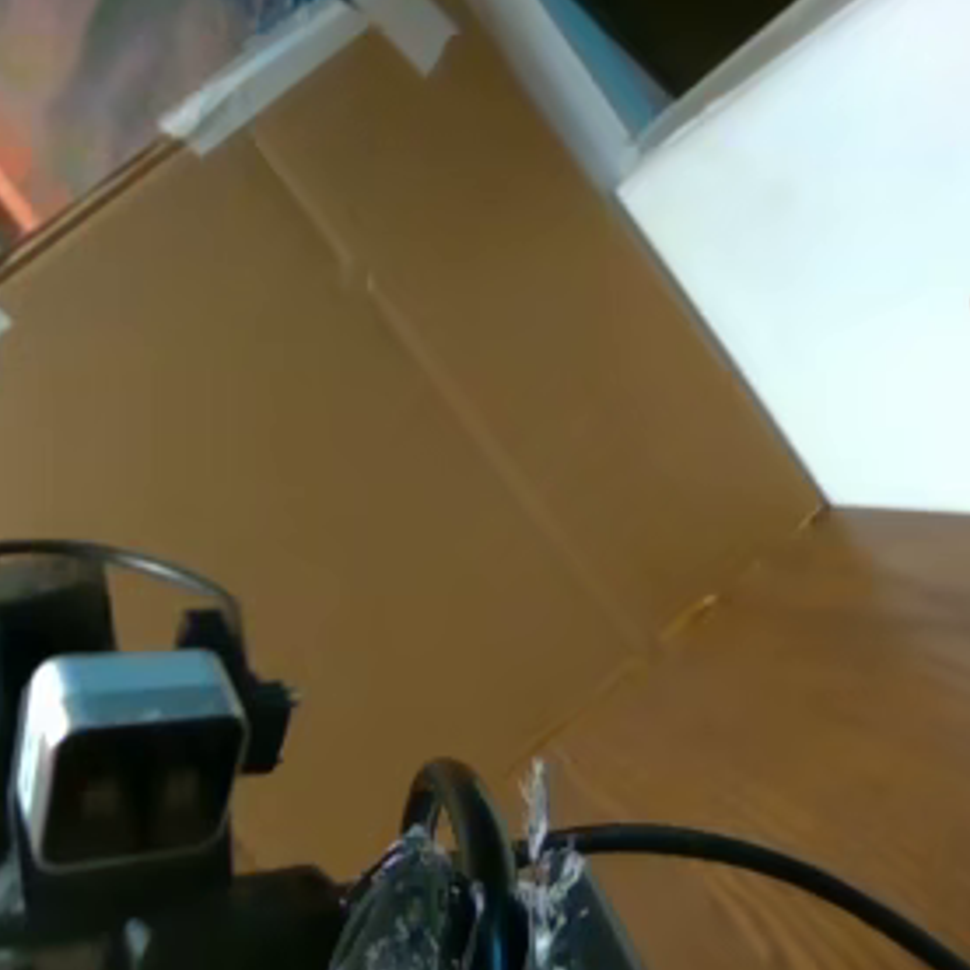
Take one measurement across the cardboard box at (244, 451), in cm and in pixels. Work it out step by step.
Real size: about 57.7 cm
Opposite edges: (69, 217), (481, 766)
Apparent size = sqrt((481 - 69)^2 + (766 - 217)^2) = 686 px
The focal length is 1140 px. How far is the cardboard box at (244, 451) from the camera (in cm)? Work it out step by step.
Depth = focal length * real size / apparent size = 1140 * 57.7 / 686 = 95.9 cm
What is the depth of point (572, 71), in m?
0.97
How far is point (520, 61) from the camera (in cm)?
97.5
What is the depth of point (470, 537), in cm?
99.2
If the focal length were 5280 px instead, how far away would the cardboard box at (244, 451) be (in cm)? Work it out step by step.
Depth = focal length * real size / apparent size = 5280 * 57.7 / 686 = 444.1 cm
